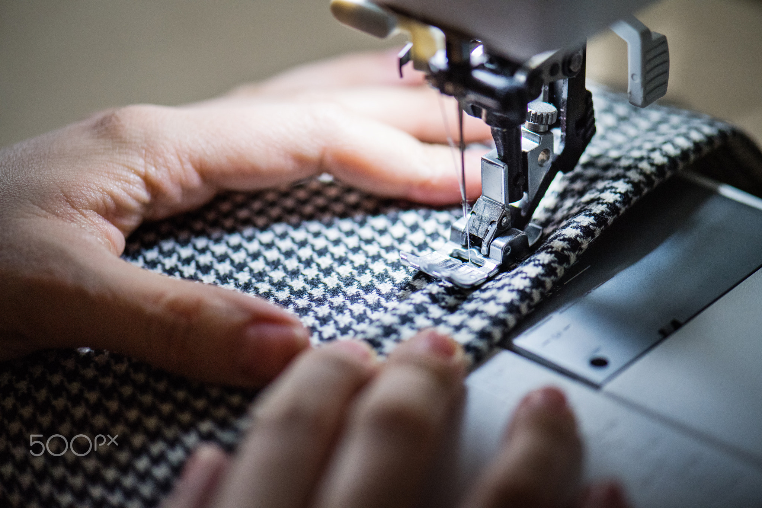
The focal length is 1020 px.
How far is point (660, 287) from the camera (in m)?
0.214
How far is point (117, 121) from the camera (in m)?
0.243
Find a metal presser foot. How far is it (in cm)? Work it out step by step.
Location: (497, 207)
Endpoints: (454, 283), (554, 106)
Size in pixels = √((554 - 454)² + (283 - 106)²) = 203 px
Actual size ≈ 4.4 cm
Depth = focal length · actual size / size in pixels = 1020 · 4.4 / 203 = 22.1 cm
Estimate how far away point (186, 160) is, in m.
0.239
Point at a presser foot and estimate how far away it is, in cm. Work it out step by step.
Location: (472, 259)
Endpoints: (404, 264), (540, 237)
Size in pixels = √((540 - 404)² + (264 - 237)²) = 139 px
Actual size ≈ 3.0 cm
Depth = focal length · actual size / size in pixels = 1020 · 3.0 / 139 = 22.0 cm
